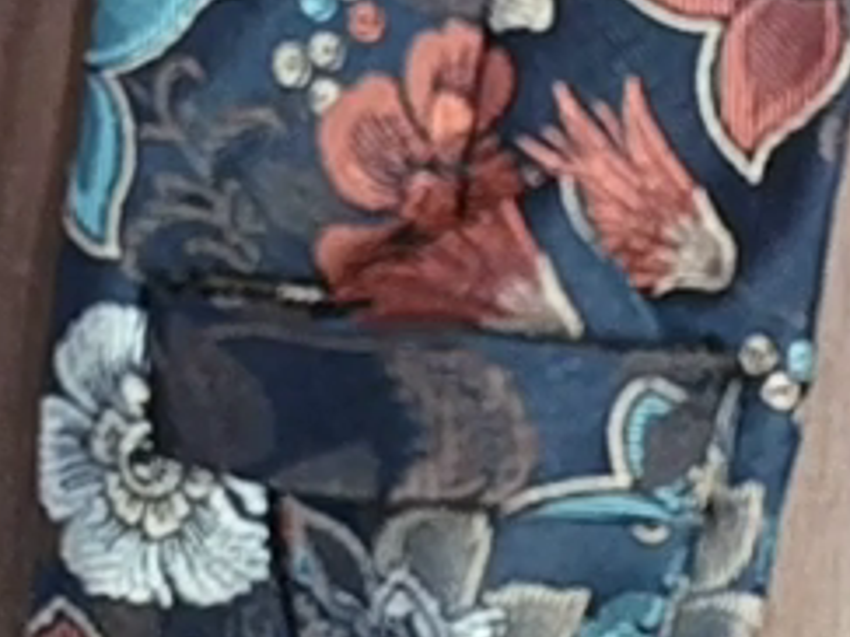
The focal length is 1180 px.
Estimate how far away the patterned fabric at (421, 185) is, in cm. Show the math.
Real size ≈ 6.1 cm
Edge pixels: (79, 146), (826, 233)
Size in pixels = √((826 − 79)² + (233 − 146)²) = 752 px
Depth = focal length × real size / size in pixels = 1180 × 6.1 / 752 = 9.6 cm
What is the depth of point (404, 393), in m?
0.084
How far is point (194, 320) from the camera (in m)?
0.088
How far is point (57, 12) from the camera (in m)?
0.107
